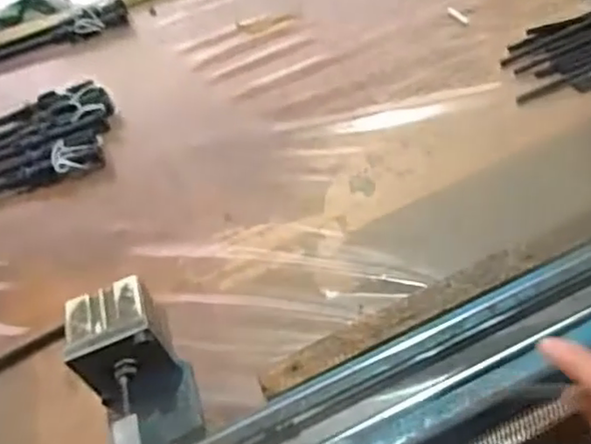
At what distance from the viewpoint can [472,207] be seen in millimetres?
625

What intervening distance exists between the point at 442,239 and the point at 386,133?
170 millimetres

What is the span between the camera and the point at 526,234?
58.0 cm

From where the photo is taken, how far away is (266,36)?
0.921m

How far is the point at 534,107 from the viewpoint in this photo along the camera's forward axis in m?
0.689

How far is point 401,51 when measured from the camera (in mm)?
842

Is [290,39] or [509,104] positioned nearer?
[509,104]

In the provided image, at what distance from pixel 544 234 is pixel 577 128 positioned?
5.91 inches

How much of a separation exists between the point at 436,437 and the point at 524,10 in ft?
2.084

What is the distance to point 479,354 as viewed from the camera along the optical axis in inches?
17.66

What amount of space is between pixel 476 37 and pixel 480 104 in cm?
13.3

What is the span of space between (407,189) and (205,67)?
366 millimetres

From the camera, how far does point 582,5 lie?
79.9 centimetres

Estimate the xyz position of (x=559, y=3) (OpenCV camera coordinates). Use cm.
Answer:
(36.3, -30.4, 81.7)

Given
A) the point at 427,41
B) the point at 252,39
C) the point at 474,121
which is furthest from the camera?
the point at 252,39

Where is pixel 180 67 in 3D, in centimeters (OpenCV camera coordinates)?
(-14.5, -20.4, 88.7)

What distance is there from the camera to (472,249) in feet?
1.967

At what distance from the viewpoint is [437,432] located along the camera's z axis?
0.407 metres

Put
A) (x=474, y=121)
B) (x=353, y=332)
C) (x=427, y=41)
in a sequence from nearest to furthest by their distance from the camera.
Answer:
(x=353, y=332) < (x=474, y=121) < (x=427, y=41)

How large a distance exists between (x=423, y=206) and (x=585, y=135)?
0.191m

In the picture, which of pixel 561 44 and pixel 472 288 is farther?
pixel 561 44

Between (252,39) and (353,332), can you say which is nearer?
(353,332)

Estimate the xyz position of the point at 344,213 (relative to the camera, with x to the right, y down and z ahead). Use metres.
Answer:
(0.054, -0.009, 0.674)
